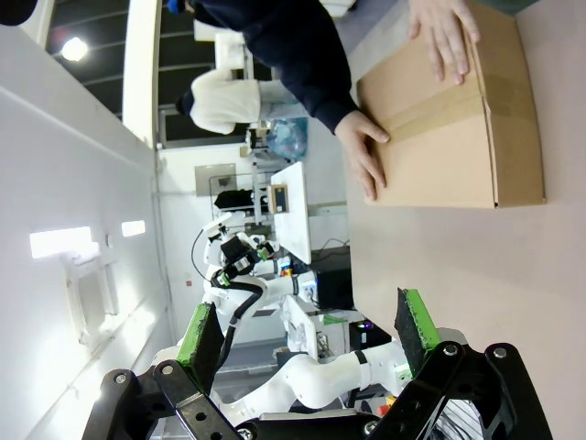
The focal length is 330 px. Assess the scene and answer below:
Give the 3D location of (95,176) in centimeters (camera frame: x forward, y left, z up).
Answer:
(292.2, 197.4, 49.6)

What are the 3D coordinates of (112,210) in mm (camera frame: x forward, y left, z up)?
(3276, 1968, 172)

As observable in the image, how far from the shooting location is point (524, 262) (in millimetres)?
390

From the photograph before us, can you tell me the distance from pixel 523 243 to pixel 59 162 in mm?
2917

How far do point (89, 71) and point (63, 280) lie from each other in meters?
3.877

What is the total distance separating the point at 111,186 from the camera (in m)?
3.318

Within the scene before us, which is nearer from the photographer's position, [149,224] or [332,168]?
[332,168]

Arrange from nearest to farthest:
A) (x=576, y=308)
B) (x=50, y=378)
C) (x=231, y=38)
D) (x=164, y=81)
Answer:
(x=576, y=308) → (x=50, y=378) → (x=231, y=38) → (x=164, y=81)

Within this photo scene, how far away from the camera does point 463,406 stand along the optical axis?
2.253ft

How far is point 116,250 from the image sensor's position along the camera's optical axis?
3.330 meters

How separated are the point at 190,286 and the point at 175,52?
3900mm

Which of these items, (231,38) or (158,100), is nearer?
(231,38)

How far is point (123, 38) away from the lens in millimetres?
4278

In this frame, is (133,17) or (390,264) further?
(133,17)

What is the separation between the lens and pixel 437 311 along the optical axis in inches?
24.19

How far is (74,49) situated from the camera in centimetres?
367.5

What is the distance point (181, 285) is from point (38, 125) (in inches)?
146.58

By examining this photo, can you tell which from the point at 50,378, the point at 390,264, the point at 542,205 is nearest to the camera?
the point at 542,205

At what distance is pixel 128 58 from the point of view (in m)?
4.456

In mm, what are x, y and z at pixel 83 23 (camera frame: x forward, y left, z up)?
(4019, 3456, 3336)

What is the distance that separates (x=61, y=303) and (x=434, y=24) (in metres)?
2.679

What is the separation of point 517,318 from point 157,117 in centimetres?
558.8

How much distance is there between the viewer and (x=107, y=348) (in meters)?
2.670
